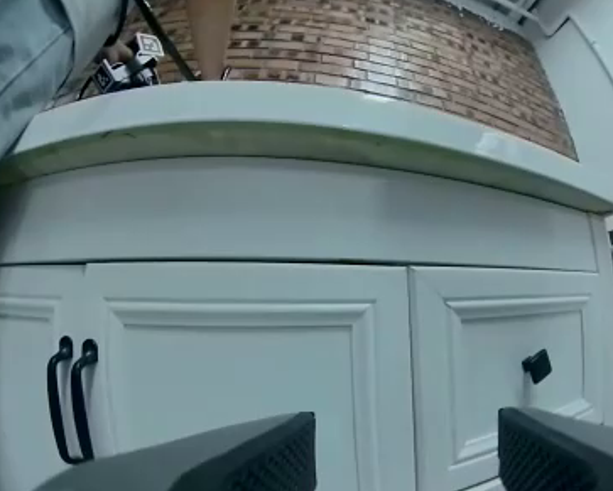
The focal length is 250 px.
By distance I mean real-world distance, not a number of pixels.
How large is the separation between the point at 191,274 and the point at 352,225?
13.7 centimetres

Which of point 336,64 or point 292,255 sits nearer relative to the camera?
point 292,255

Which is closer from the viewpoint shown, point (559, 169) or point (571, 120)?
point (559, 169)

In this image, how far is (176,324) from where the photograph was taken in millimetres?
206

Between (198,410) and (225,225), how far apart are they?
0.150 metres

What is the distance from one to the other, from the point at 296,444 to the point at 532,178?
1.000 ft

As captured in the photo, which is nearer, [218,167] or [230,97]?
[230,97]

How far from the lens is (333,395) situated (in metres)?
0.185

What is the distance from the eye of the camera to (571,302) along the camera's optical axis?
7.42 inches

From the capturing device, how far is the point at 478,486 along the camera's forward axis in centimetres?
14.3

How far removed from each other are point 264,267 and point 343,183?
0.326ft

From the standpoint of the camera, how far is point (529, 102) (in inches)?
31.52

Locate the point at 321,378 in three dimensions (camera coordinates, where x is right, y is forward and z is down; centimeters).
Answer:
(0.7, 19.0, 10.5)

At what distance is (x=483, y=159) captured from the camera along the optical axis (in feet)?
0.636

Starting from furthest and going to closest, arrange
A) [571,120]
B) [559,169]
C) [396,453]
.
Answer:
[571,120]
[559,169]
[396,453]

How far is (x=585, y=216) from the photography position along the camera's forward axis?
0.215 metres

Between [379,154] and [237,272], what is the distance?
15.4 cm

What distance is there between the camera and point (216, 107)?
203mm

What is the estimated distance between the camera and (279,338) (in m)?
0.199

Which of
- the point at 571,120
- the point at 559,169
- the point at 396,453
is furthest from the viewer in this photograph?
the point at 571,120

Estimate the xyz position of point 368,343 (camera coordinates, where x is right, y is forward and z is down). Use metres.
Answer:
(0.047, 0.192, 0.079)

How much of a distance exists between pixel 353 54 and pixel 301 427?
107.3 cm

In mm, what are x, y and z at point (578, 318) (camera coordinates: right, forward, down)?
(325, 185, 84)
